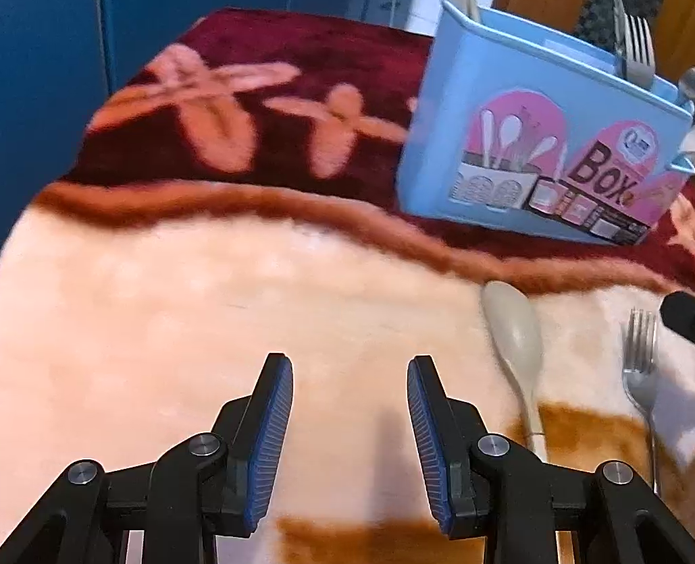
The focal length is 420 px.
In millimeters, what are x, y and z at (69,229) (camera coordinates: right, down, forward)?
(-135, -24, 169)

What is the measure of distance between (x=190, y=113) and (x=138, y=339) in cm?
16.3

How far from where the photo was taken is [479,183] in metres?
0.202

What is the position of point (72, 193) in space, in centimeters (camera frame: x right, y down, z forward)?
(-14.6, -4.5, 18.3)

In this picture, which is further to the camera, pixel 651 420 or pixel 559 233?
pixel 559 233

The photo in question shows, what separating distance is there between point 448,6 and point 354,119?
0.116 meters

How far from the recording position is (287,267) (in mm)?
178

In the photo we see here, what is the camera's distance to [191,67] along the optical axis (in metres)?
0.282

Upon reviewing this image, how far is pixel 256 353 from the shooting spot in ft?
0.498

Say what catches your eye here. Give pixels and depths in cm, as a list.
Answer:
- beige spoon [515, 336]: 16.9 cm
- plush blanket [174, 309]: 15.6 cm
- metal fork [641, 370]: 17.4 cm
- light blue utensil box [505, 134]: 17.8 cm

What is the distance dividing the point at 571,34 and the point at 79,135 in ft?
4.609

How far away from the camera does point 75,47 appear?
435 mm

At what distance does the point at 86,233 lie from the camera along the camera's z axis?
0.170 meters

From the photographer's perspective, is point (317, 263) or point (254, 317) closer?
point (254, 317)

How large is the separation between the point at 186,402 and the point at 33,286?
0.092 m

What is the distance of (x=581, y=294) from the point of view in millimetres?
201

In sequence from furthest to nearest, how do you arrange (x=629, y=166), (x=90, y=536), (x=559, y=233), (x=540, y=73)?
1. (x=559, y=233)
2. (x=629, y=166)
3. (x=540, y=73)
4. (x=90, y=536)

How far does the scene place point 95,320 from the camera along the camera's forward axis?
146 mm
